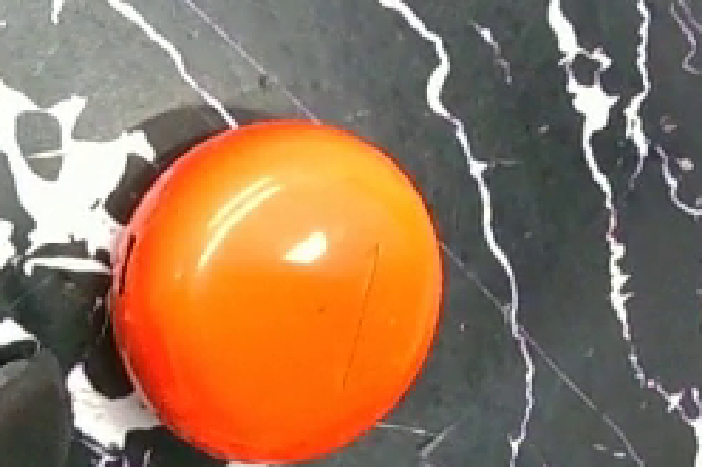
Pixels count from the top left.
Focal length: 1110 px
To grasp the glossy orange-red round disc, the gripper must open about 4.7 cm.
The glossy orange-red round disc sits 14.8 cm from the camera.
